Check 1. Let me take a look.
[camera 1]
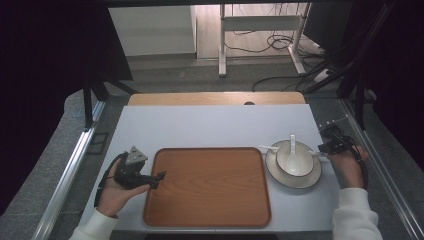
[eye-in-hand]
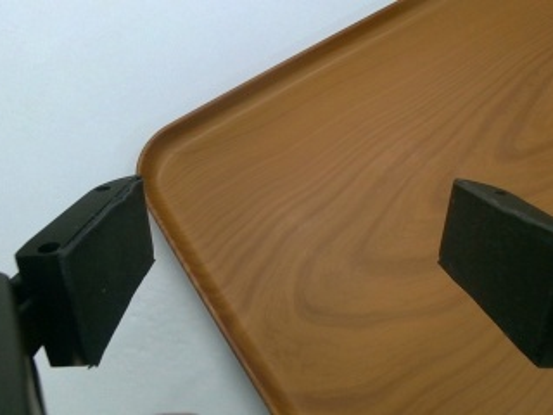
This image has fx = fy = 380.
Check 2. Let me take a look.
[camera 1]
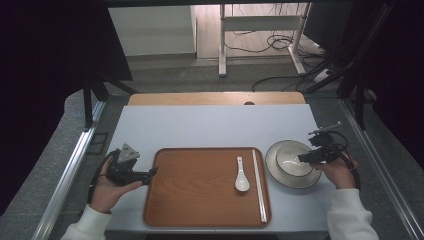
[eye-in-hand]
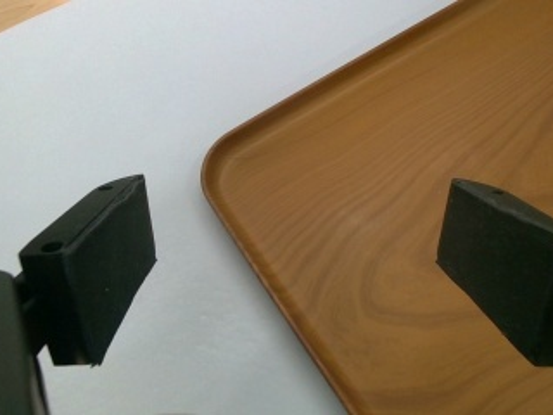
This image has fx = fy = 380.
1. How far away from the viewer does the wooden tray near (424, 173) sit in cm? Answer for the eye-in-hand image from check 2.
21.4 cm
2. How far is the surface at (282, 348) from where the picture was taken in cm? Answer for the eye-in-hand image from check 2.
18.0 cm
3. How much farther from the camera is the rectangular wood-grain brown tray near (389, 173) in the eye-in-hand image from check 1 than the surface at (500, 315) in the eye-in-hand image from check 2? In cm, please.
12.5 cm
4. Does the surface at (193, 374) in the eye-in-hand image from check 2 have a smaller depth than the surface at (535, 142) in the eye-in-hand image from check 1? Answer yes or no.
yes
